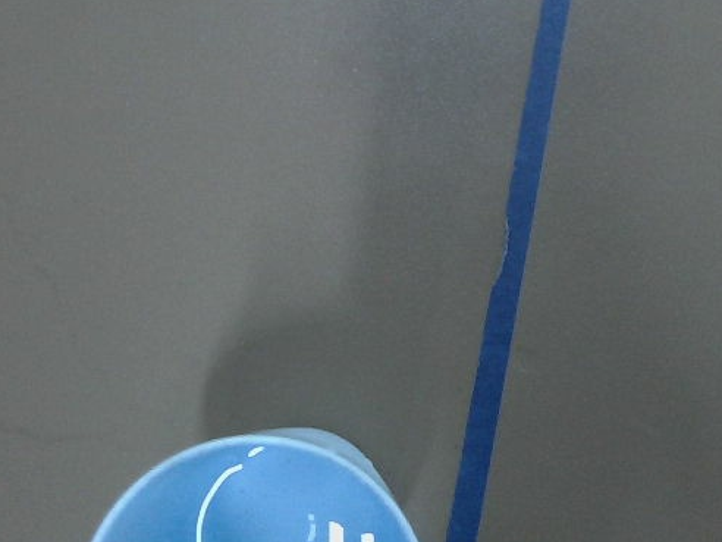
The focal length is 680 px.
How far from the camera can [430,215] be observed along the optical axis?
240mm

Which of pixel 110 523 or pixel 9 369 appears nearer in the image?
pixel 110 523

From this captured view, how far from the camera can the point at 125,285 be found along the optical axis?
0.241 metres

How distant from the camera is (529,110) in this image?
0.242 m

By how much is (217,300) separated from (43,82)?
10.3cm

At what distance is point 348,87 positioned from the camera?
0.245m

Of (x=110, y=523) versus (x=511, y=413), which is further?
(x=511, y=413)

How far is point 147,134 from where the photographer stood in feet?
0.805

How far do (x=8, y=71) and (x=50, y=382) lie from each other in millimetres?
114

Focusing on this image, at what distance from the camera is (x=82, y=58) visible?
24.8cm

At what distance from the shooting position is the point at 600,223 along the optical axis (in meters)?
0.238

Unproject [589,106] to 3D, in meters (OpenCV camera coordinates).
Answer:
(0.083, -0.060, 0.242)

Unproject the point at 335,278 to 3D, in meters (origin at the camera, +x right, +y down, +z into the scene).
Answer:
(-0.009, 0.003, 0.239)

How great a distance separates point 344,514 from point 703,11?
222 millimetres

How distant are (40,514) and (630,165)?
23.8 centimetres

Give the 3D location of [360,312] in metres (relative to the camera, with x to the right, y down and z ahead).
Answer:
(0.000, 0.014, 0.238)

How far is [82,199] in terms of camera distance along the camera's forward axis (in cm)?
24.4

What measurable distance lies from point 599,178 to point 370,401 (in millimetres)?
114

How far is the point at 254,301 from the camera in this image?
0.239 meters

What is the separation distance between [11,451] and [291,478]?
0.318ft

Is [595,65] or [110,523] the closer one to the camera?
[110,523]
